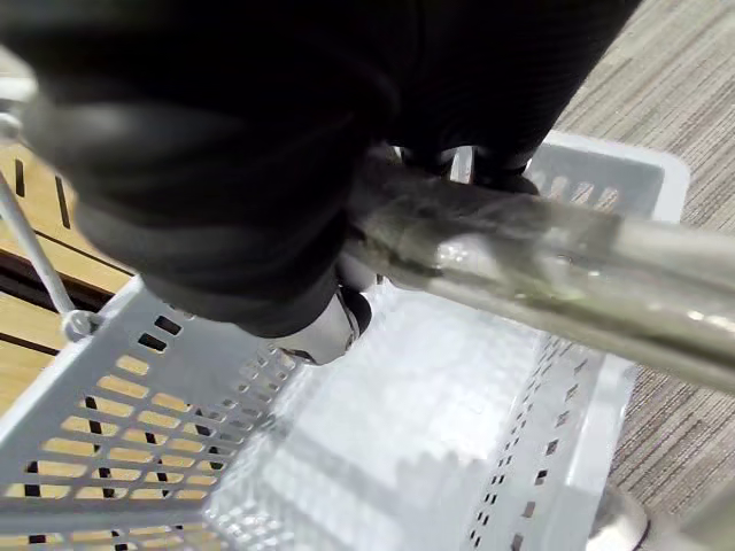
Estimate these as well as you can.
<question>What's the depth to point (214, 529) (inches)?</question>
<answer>approximately 12 inches</answer>
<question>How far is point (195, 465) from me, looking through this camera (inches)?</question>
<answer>approximately 12 inches</answer>
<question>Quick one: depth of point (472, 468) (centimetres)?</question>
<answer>approximately 29 centimetres</answer>
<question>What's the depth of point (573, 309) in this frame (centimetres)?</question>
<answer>approximately 6 centimetres</answer>
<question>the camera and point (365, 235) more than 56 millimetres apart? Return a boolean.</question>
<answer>true</answer>
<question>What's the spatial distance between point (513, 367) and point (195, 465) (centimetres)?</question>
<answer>approximately 30 centimetres</answer>
